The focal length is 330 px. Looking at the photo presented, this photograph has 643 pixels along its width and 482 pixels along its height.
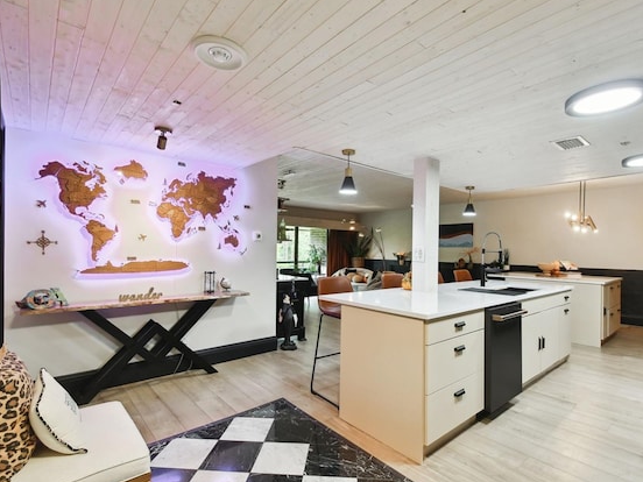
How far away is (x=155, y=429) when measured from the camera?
2.38 metres

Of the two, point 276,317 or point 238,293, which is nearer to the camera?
point 238,293

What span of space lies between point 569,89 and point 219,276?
11.1 feet

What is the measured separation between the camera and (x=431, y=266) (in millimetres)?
3180

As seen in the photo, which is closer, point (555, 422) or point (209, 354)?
point (555, 422)

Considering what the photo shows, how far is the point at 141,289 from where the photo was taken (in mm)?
3243

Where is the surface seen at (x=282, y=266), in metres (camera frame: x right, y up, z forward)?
(-1.07, -0.69, 9.22)

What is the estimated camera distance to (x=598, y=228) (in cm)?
575

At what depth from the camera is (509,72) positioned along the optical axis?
163 cm

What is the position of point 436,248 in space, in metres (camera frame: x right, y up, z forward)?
(1.11, -0.07, 3.22)

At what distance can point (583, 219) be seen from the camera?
5741 mm

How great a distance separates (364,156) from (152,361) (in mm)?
2818

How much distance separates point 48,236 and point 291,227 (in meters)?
6.57

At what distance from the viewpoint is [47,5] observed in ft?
4.06

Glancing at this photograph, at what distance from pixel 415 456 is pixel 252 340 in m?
2.40

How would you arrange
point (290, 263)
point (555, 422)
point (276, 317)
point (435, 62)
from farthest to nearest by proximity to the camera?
1. point (290, 263)
2. point (276, 317)
3. point (555, 422)
4. point (435, 62)

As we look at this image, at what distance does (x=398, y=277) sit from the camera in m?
4.13

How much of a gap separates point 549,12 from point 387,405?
2.20 m

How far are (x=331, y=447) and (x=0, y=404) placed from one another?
5.57 feet

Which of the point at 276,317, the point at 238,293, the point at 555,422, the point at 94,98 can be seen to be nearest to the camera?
the point at 94,98

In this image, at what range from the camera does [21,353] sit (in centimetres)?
273

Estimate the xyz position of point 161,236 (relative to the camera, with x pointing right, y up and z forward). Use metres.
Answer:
(-1.59, 0.04, 3.37)

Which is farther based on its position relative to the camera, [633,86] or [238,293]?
[238,293]
